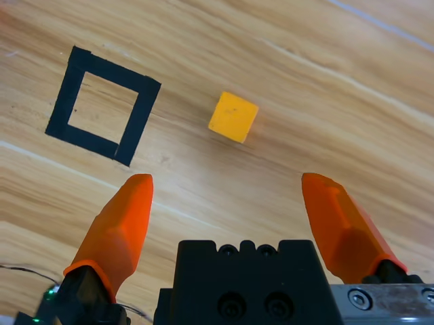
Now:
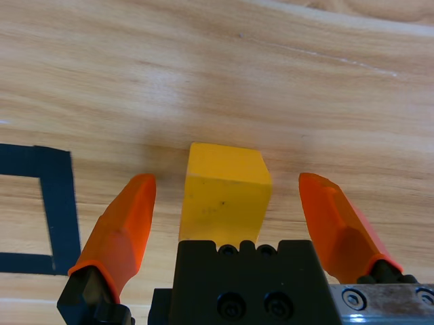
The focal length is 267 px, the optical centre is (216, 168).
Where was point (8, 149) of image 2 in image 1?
[132, 74]
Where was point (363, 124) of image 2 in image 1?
[305, 110]
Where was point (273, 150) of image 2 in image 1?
[260, 111]
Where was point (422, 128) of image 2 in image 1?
[333, 120]
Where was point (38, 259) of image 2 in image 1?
[109, 145]
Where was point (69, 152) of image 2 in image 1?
[160, 84]
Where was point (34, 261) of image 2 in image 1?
[106, 145]
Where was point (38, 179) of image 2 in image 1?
[137, 93]
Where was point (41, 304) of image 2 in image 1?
[91, 181]
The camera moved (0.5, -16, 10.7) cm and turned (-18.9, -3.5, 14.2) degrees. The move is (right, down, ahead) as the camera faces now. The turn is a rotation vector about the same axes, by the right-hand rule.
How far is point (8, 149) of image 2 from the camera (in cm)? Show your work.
Match in image 1: (132, 74)
Lens distortion: small
Corrected for the turn = (132, 74) rotated by (18.9, 3.5, -14.2) degrees = (101, -10)
Parallax in y = -10 − 149 = -159 px
Pixels from centre = -10 − 168 = -178 px
Depth = (focal length × move down − pixels from centre × move ahead) / parallax = (267 × (-16) − (-178) × 10.7) / (-159) = (-4272 − (-1904.6)) / (-159) = -2367.4 / (-159) = 14.9 cm
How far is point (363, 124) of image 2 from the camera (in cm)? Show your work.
Match in image 1: (305, 110)
Lens distortion: small
Corrected for the turn = (305, 110) rotated by (18.9, 3.5, -14.2) degrees = (307, -23)
Parallax in y = -23 − 124 = -147 px
Pixels from centre = -23 − 168 = -191 px
Depth = (focal length × move down − pixels from centre × move ahead) / parallax = (267 × (-16) − (-191) × 10.7) / (-147) = (-4272 − (-2043.7)) / (-147) = -2228.3 / (-147) = 15.2 cm
